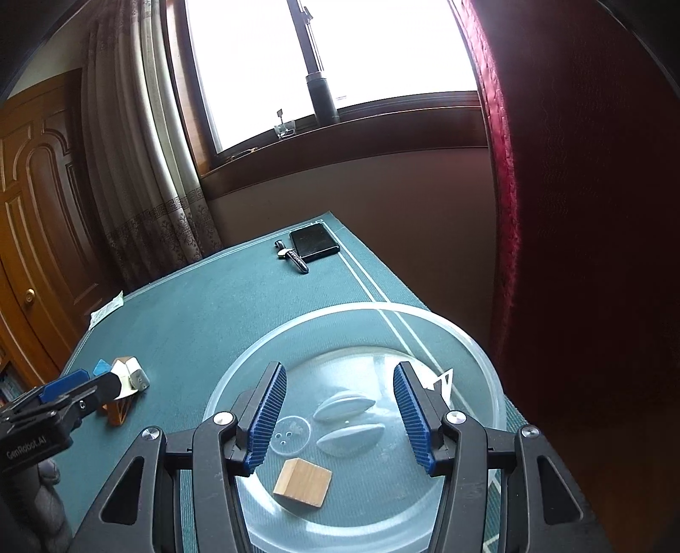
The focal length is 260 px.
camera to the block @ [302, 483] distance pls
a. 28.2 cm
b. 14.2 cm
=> b
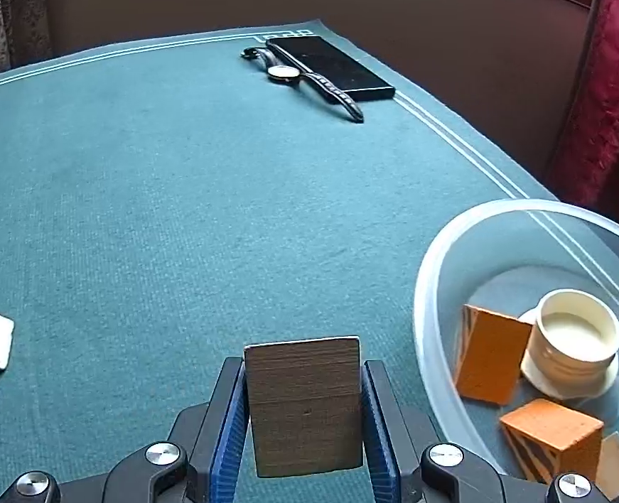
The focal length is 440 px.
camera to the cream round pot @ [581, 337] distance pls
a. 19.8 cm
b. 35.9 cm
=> a
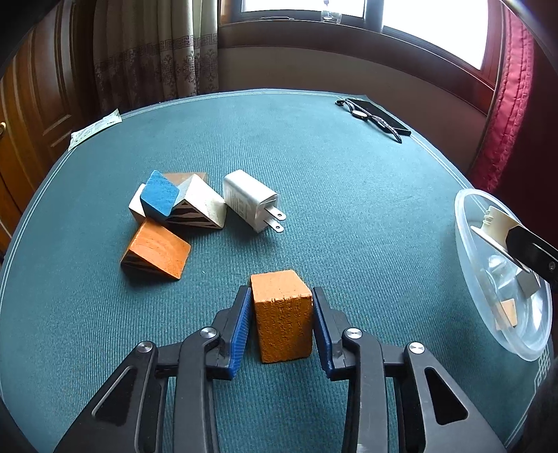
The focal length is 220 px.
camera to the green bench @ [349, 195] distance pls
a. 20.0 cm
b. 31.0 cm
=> a
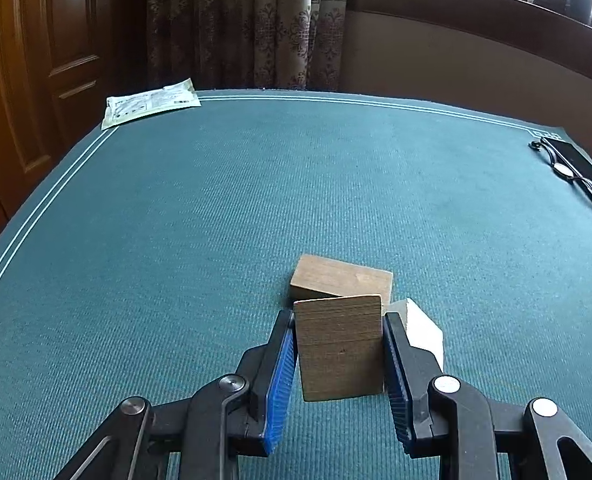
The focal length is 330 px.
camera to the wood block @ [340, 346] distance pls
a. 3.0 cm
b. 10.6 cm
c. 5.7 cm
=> b
